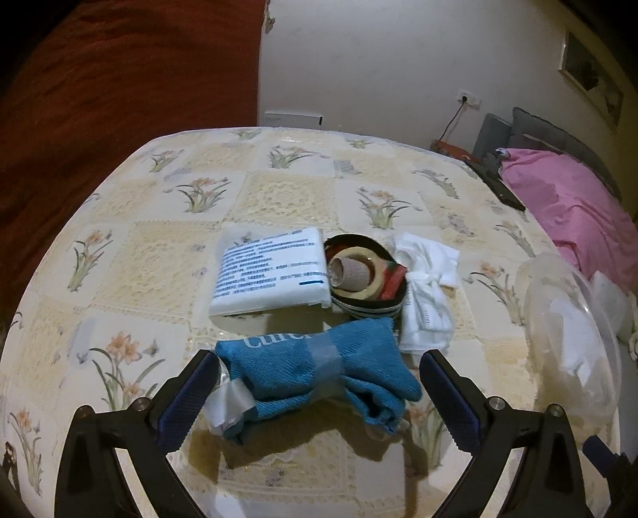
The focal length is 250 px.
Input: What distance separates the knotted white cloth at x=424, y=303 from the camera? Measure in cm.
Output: 15.1 centimeters
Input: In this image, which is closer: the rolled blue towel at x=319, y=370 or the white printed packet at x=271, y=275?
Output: the rolled blue towel
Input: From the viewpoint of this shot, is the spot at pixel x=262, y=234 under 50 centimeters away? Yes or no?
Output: yes
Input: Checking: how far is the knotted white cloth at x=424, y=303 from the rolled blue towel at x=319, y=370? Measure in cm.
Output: 8.5 centimeters
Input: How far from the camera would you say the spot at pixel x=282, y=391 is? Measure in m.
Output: 0.105 meters
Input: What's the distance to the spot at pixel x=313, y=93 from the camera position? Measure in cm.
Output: 128.4 centimeters
